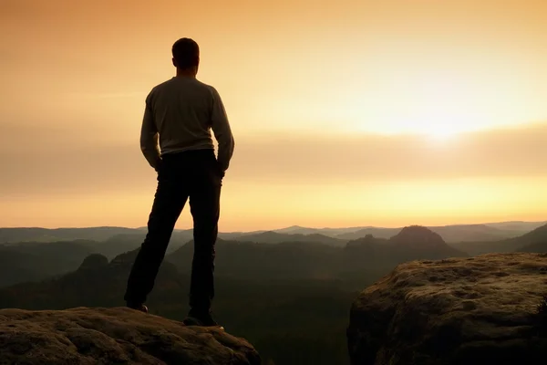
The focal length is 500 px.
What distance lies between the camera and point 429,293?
25.4ft

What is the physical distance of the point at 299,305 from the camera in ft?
252

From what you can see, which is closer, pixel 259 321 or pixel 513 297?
pixel 513 297

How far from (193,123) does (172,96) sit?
0.50 metres

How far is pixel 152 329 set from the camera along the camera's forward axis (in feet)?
20.5

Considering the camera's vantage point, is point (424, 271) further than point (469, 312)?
Yes

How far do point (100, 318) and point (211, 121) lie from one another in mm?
2993

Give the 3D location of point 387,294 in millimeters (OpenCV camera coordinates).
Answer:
(2023, 1990, 8961)

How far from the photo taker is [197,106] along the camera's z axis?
706 centimetres

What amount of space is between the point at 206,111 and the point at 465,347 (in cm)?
472

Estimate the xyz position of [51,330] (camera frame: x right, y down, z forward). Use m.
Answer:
(-2.38, 1.59, 5.39)

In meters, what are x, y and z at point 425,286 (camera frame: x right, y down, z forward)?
(2.51, 1.71, 8.31)

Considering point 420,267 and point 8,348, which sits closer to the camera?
point 8,348

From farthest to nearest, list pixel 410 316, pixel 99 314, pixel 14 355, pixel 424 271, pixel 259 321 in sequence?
pixel 259 321 → pixel 424 271 → pixel 410 316 → pixel 99 314 → pixel 14 355

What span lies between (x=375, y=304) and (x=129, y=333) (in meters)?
4.59

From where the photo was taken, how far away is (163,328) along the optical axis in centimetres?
639

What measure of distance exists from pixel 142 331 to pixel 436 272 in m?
5.30

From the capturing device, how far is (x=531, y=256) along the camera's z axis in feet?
32.3

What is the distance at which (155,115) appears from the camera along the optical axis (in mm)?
7340

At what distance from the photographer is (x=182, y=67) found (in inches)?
285

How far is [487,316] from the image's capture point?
22.3ft

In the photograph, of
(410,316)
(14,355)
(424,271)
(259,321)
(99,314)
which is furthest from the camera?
(259,321)

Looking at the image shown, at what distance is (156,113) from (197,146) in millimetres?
847
